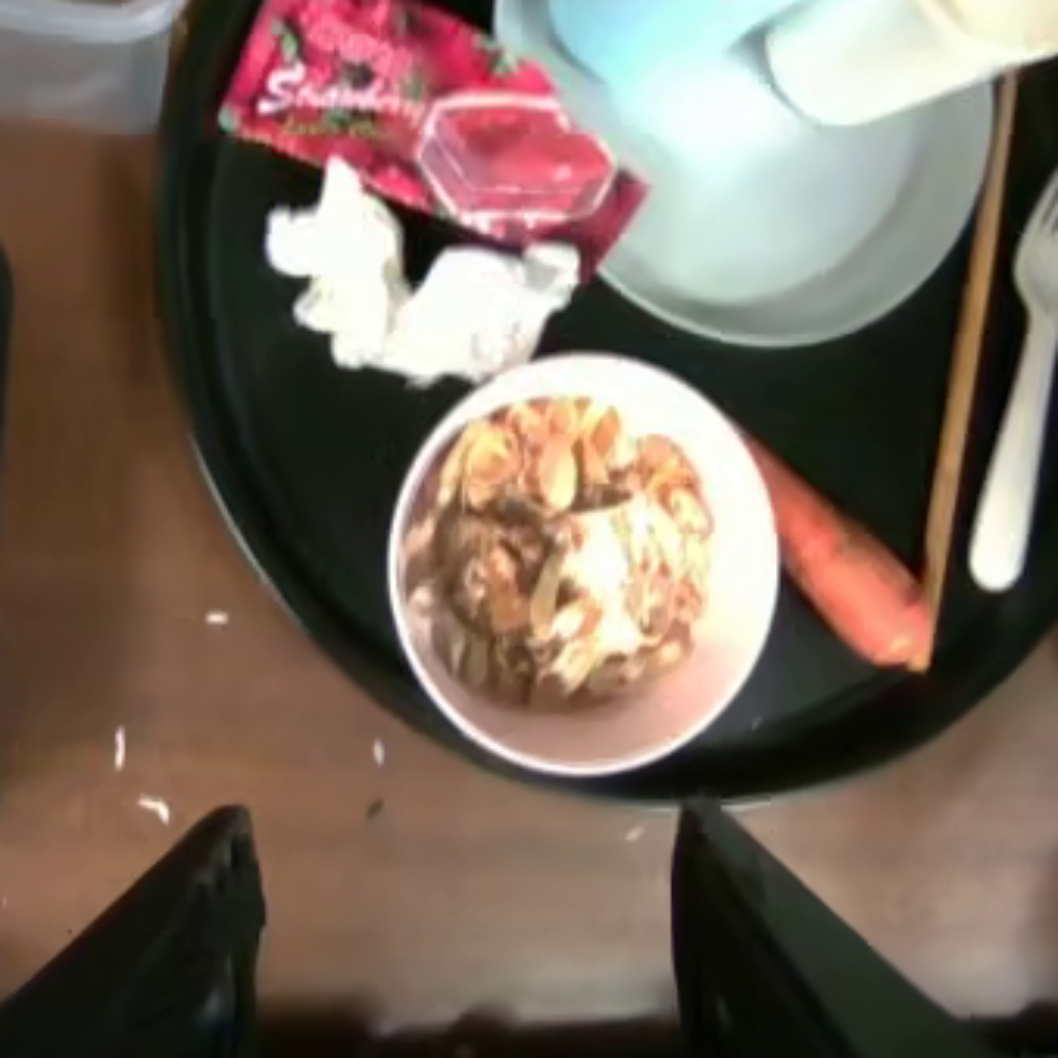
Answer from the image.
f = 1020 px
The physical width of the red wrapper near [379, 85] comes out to 55 mm.
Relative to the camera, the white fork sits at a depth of 385 mm.
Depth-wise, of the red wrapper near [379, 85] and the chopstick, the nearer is the red wrapper.
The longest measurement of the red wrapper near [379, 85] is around 128 mm.
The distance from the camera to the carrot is 338 mm.
